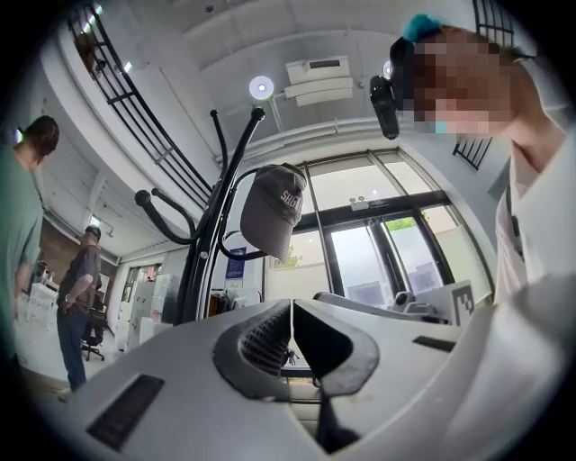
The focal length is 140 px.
the cap at (x=273, y=208) distance from lens: 25 centimetres
the rack at (x=202, y=262) to the cap at (x=273, y=208) straight line: 15 centimetres
the rack at (x=202, y=262) vs the spot at pixel (x=390, y=167) nearer camera: the rack at (x=202, y=262)
farther from camera (the spot at pixel (x=234, y=123) vs the spot at pixel (x=242, y=140)): the spot at pixel (x=234, y=123)
